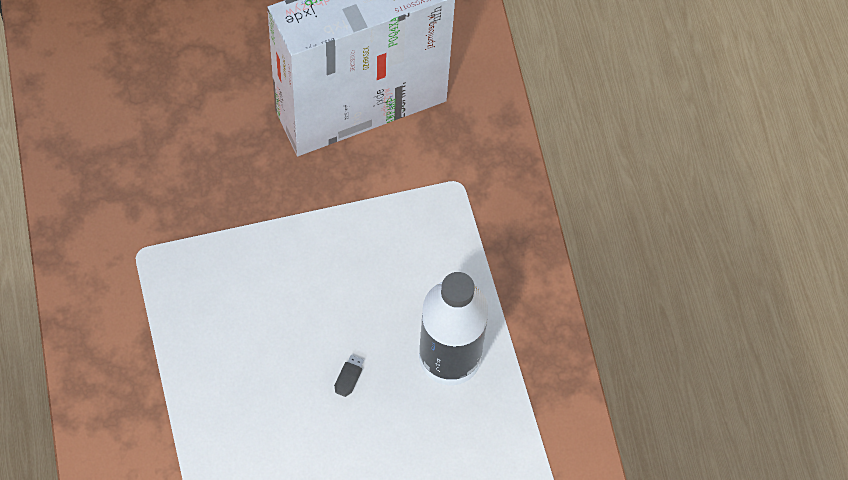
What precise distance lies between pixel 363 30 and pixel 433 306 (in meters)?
0.274

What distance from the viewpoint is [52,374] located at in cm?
183.4

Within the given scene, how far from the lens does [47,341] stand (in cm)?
184.9

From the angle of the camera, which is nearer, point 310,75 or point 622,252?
point 310,75

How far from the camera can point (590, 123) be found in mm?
2889

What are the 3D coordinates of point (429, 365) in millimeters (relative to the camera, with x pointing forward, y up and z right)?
(1818, -121, 5)

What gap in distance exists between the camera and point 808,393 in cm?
270.3

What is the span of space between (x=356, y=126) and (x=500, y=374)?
0.305 metres

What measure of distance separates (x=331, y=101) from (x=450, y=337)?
29.3cm

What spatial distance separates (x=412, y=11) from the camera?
5.902 ft

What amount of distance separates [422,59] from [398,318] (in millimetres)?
260

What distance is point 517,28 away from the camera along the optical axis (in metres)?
2.961

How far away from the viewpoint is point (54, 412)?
5.961ft

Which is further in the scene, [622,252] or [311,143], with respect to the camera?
[622,252]

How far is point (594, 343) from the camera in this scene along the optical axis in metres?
2.726

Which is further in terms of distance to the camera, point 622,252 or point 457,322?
point 622,252

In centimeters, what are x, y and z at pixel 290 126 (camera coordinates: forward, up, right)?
(192.0, 11.6, -13.6)
